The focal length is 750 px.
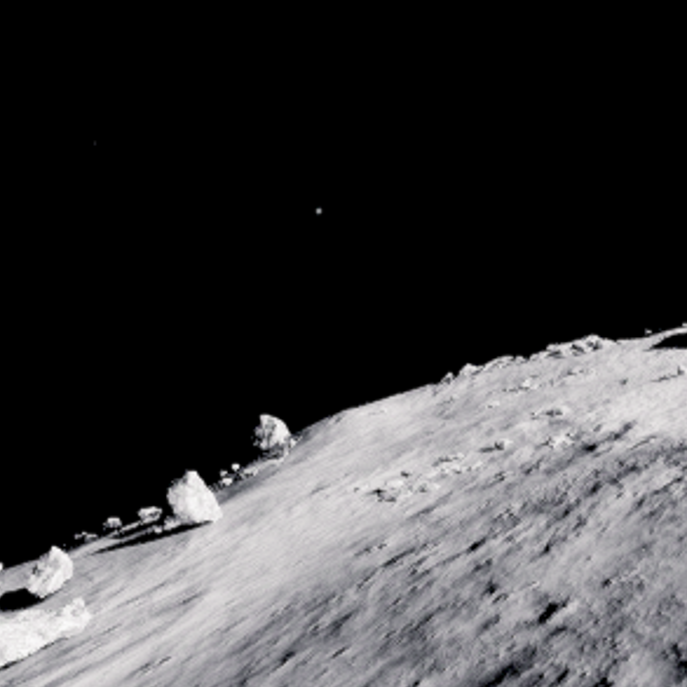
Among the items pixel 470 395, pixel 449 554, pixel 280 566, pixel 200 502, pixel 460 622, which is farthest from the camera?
pixel 470 395

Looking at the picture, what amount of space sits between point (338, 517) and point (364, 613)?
14179 millimetres

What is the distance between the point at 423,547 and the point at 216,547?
527 inches

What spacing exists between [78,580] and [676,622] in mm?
28994

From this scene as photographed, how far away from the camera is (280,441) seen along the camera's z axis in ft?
195

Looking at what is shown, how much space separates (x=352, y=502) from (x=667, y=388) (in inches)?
703

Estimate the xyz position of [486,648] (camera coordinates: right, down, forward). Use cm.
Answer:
(206, 446, 1020)

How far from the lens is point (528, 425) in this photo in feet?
120

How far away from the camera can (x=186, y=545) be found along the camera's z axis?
3216 centimetres

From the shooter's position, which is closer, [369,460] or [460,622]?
[460,622]

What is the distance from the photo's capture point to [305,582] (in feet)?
67.3

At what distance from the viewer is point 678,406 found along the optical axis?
31309mm

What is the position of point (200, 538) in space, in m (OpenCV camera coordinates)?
(-5.91, 8.50, 32.60)

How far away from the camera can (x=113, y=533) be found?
5858cm

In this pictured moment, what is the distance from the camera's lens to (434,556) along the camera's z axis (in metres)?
17.5

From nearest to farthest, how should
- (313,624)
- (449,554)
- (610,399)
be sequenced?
(313,624)
(449,554)
(610,399)

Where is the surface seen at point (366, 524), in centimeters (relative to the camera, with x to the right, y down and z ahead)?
(90, 659, 2654)

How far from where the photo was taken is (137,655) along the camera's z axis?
19837mm

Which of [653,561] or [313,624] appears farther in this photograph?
[313,624]

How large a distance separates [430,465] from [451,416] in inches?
600

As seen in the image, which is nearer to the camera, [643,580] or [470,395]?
[643,580]

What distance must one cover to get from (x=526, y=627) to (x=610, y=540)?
11.3 ft

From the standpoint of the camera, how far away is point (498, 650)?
9.91 m
